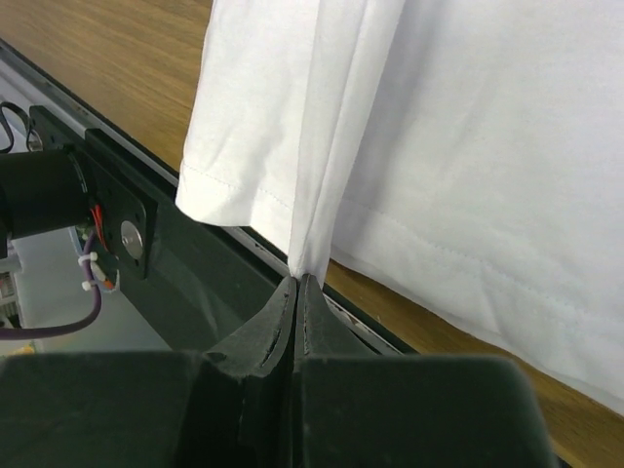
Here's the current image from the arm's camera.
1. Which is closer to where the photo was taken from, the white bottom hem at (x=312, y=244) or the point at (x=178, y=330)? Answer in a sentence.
Measured from the camera, the closer of the white bottom hem at (x=312, y=244) and the point at (x=178, y=330) is the white bottom hem at (x=312, y=244).
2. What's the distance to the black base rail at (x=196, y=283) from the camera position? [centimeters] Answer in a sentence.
The distance from the camera to the black base rail at (x=196, y=283) is 25.2 centimetres.
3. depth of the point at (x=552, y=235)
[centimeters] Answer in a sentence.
Relative to the camera, the point at (x=552, y=235) sits at a depth of 11.8 centimetres.
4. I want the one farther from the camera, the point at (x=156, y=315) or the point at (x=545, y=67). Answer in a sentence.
Of the two, the point at (x=156, y=315) and the point at (x=545, y=67), the farther is the point at (x=156, y=315).
